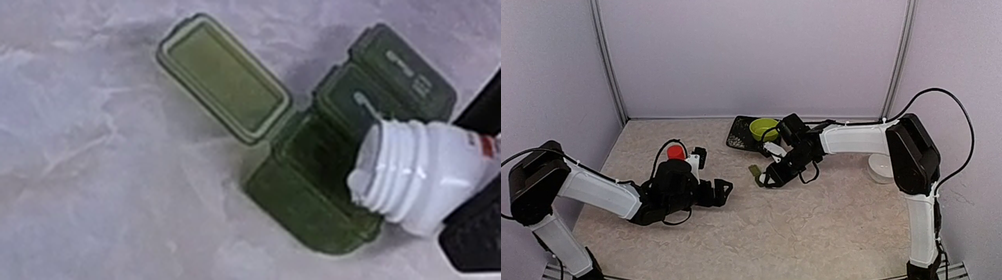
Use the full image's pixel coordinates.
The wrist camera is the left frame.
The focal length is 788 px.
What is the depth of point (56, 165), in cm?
22.1
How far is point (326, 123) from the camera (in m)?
0.234
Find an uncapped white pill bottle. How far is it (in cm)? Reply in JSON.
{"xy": [421, 174], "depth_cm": 20.3}
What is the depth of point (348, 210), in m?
0.225
